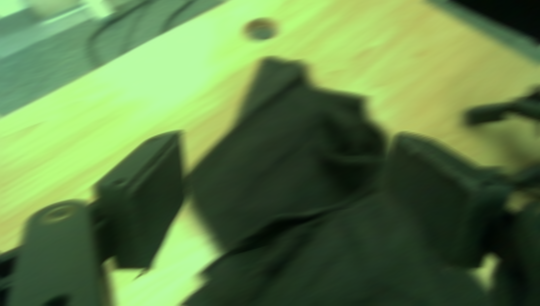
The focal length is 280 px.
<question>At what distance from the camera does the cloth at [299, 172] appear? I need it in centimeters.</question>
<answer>30.2 cm</answer>
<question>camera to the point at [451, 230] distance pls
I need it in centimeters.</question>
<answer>7.5 cm</answer>
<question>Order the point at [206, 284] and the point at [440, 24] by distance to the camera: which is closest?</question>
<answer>The point at [206, 284]</answer>
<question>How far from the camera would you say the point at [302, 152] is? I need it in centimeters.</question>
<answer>31.1 cm</answer>
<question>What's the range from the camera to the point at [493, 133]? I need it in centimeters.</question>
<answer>33.6 cm</answer>
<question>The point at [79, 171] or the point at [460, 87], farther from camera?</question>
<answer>The point at [460, 87]</answer>
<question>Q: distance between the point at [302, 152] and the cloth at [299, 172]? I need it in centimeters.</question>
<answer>2.4 cm</answer>
